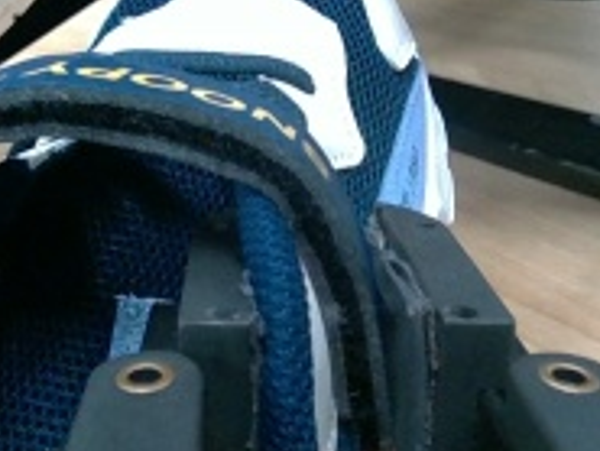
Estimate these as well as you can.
Is the spot at (355, 261) nearer than 7 cm to the camera or not? No
Tell me how far into the scene the spot at (342, 361) sits, measured from the camera. Give it in cm. 8.9 cm
How far from the camera would you say the spot at (72, 287) is in cm? 10.9 cm
Could you tell me how far apart the spot at (85, 407) and the spot at (254, 390) really are in cm? 1.8 cm
Check: the spot at (371, 352) nearer than 4 cm to camera? No
Along the viewing direction, how far away is the spot at (254, 390) in cm? 7.3 cm
Distance between the spot at (371, 352) and the spot at (497, 361) please
Give it in cm. 1.8 cm
